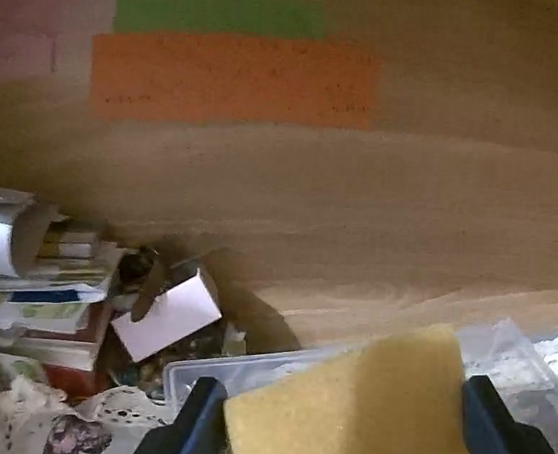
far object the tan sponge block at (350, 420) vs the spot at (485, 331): the spot at (485, 331)
